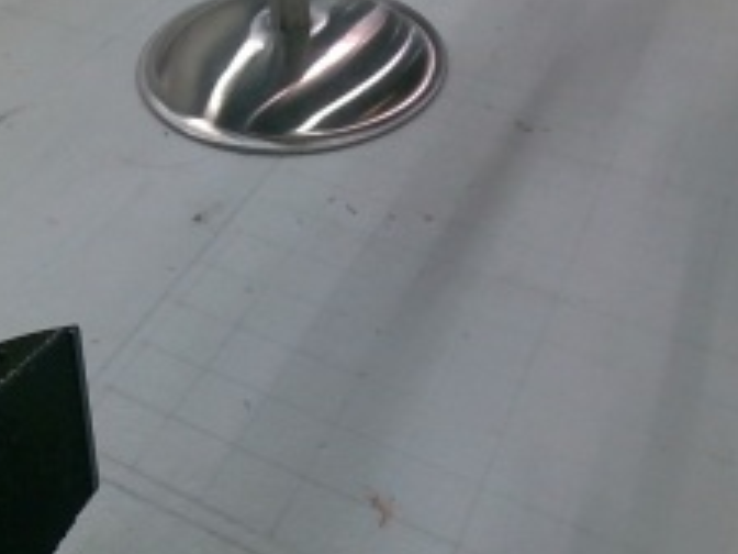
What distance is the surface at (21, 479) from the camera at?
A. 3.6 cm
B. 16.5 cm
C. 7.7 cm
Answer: C
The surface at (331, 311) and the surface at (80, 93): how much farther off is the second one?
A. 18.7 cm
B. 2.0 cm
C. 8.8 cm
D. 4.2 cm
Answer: C
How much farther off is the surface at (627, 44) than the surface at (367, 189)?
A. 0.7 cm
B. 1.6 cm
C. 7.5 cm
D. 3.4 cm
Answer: C
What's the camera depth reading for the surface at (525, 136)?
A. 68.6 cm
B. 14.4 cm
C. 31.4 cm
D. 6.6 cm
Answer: C
